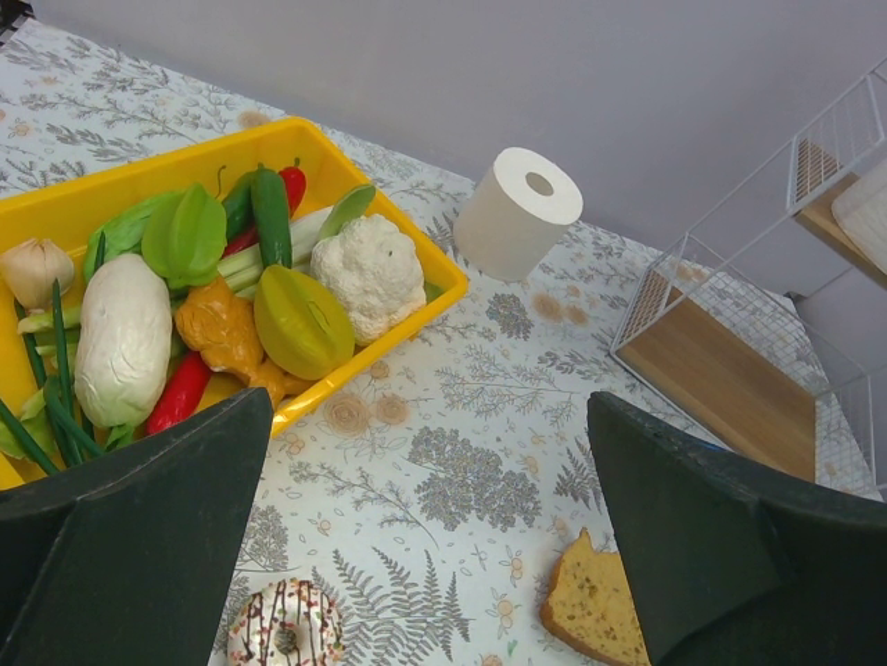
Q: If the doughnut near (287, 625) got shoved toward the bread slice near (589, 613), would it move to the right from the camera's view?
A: Yes.
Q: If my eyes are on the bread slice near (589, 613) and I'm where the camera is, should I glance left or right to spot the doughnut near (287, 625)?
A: Left.
